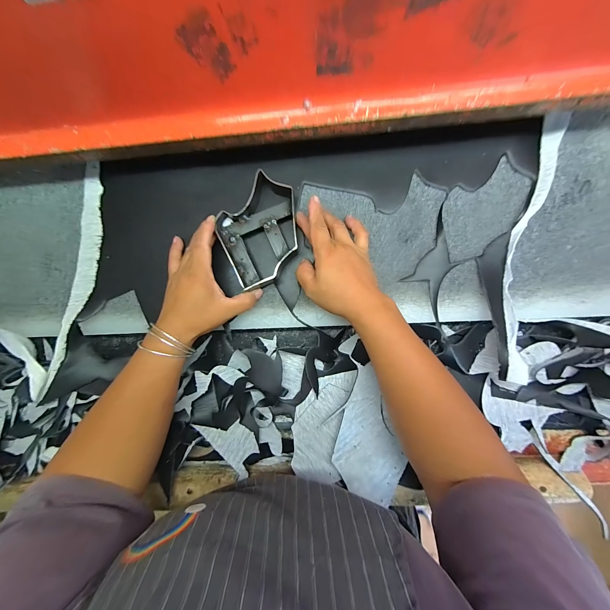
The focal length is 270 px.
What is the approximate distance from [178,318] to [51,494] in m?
0.187

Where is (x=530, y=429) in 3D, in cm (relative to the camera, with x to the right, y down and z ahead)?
(28.6, 15.9, 34.1)

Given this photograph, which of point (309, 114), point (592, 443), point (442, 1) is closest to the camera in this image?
point (442, 1)

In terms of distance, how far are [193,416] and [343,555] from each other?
0.865 ft

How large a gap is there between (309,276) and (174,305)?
0.166 metres

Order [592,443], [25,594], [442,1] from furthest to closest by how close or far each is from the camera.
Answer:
[592,443] > [442,1] > [25,594]

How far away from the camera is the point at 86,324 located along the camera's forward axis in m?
0.380

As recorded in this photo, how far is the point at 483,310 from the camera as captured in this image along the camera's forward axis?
0.343 metres

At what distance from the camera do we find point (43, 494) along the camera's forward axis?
0.779 ft

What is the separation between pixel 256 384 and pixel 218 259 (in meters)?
0.176

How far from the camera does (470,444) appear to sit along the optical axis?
0.864 ft

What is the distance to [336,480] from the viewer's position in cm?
33.4

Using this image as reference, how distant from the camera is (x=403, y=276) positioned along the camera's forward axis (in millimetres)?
358

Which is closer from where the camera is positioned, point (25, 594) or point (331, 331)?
point (25, 594)

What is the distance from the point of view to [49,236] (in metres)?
0.397

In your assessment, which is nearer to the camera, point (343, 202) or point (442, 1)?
point (442, 1)

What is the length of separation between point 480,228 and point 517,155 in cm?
10.7

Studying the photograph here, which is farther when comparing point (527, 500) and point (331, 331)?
point (331, 331)

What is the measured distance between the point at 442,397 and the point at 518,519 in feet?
0.331

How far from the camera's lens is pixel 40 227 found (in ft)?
1.313

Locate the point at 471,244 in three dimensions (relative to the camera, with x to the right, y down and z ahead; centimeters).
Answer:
(22.0, -7.9, 35.3)

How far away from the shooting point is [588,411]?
0.335 meters

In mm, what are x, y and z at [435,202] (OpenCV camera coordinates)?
(175, -137, 358)
